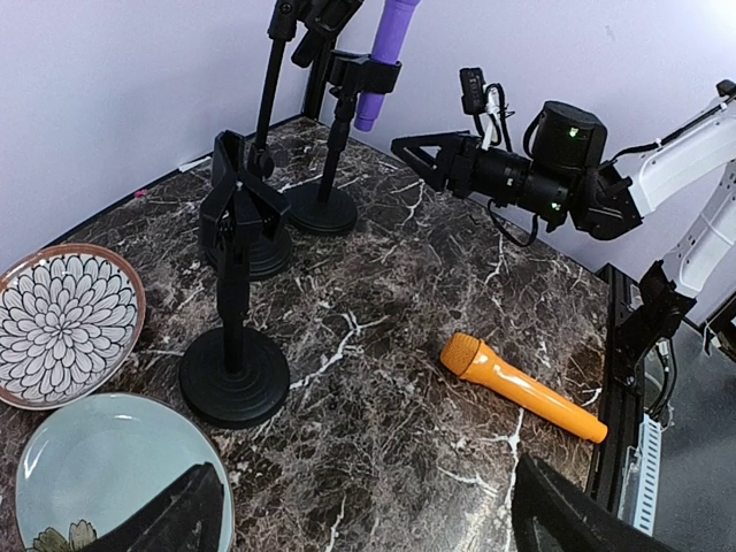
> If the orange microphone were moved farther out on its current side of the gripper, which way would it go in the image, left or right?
Right
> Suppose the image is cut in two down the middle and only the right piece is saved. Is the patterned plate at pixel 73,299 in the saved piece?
No
